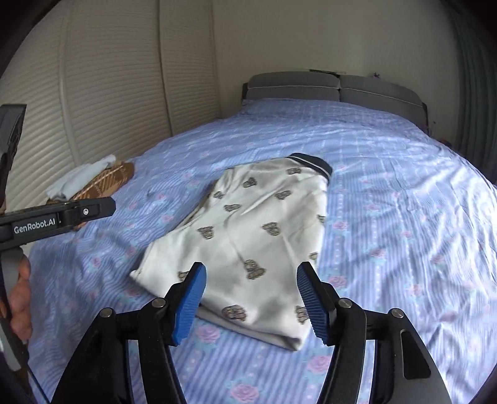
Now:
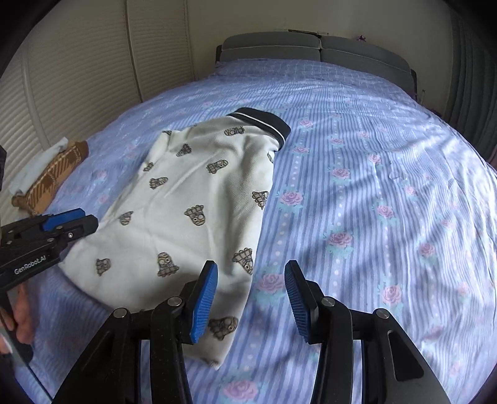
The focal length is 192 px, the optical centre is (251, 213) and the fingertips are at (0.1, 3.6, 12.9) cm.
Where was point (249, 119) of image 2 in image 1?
[304, 162]
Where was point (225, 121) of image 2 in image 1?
[285, 163]
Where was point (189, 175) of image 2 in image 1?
[261, 203]
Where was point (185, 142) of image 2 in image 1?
[249, 176]
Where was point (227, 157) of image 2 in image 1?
[291, 189]
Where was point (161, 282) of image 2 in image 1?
[251, 283]
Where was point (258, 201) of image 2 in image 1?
[321, 222]
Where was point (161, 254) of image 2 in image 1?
[247, 261]
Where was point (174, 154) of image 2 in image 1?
[241, 185]
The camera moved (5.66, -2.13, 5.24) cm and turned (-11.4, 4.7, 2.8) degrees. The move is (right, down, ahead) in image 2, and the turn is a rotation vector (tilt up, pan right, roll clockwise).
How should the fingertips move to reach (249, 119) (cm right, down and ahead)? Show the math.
In image 1: (304, 162)
Lens distortion: too large to triangulate
Depth: about 21.1 cm
Right of the camera: about -0.3 cm
Down from the camera: about -11.3 cm
From the fingertips = (right, down, depth) - fingertips = (-0.3, -11.3, 21.1) - (0.1, 3.6, 12.9) = (-0.4, -14.9, 8.2) cm
If I closed now, would that point be between the fingertips? no
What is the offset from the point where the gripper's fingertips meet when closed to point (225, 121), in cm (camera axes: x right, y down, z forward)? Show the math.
In image 1: (285, 163)
Lens distortion: too large to triangulate
Depth: about 21.4 cm
Right of the camera: about -3.2 cm
Down from the camera: about -11.3 cm
From the fingertips = (right, down, depth) - fingertips = (-3.2, -11.3, 21.4) - (0.1, 3.6, 12.9) = (-3.3, -14.9, 8.5) cm
If I closed now, would that point be between the fingertips? no
